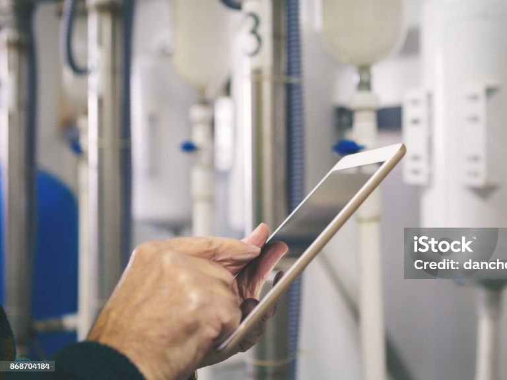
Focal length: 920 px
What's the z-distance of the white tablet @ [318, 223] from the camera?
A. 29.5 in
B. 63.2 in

A. 29.5 in

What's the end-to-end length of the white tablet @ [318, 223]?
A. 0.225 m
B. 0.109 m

A. 0.225 m

